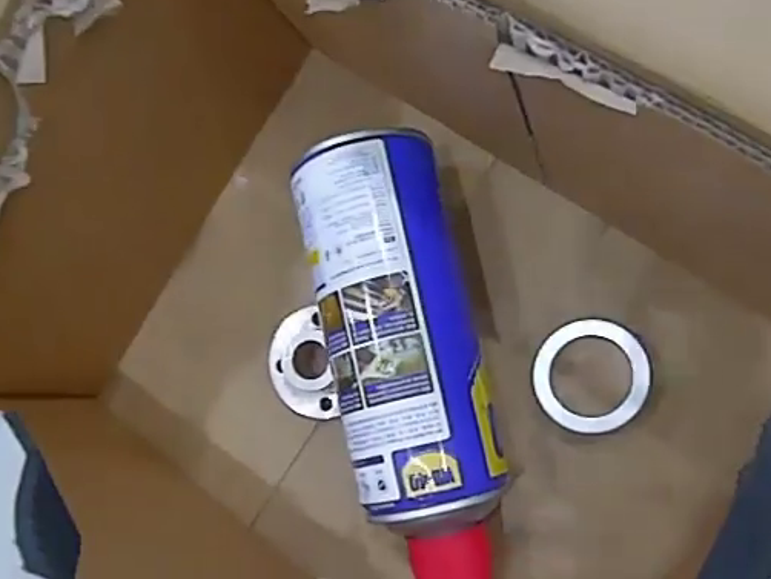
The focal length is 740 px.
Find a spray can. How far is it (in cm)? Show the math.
Pixel: (400, 326)
Edge pixels: (337, 383), (478, 349)
Size in pixels = sqrt((478 - 337)^2 + (383 - 349)^2) = 145 px
Actual size ≈ 5.8 cm
Depth = focal length * actual size / size in pixels = 740 * 5.8 / 145 = 29.6 cm
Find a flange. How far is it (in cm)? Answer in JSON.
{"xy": [298, 364], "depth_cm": 37.1}
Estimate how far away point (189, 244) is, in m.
0.391
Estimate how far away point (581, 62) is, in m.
0.186
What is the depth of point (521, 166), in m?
0.334
